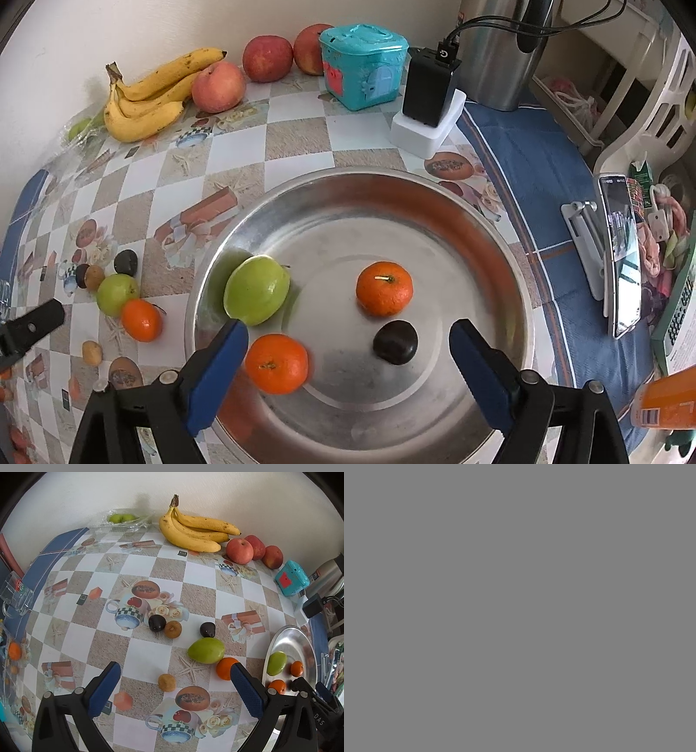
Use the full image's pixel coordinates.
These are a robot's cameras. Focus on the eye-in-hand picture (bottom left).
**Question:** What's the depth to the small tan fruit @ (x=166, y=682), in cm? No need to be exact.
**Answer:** about 16 cm

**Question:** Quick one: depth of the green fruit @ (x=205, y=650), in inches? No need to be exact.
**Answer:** about 7 in

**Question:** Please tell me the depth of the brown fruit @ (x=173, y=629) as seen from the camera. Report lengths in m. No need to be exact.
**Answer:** about 0.19 m

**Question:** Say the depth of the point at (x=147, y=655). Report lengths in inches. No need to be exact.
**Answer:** about 8 in

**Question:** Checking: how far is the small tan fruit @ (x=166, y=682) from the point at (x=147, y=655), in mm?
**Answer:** about 53 mm

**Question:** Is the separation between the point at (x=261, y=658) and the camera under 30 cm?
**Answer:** yes

